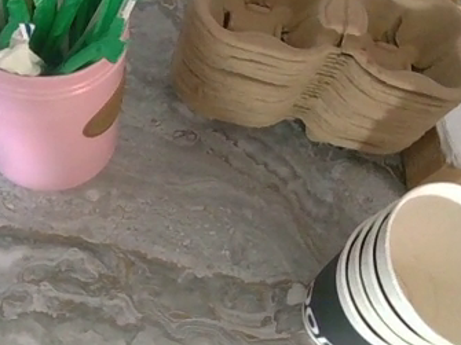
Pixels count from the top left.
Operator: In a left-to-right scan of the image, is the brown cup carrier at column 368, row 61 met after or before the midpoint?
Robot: after
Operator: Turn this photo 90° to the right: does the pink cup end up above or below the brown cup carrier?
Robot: above
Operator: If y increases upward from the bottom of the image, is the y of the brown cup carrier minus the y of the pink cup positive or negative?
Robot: positive
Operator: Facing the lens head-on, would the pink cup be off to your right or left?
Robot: right
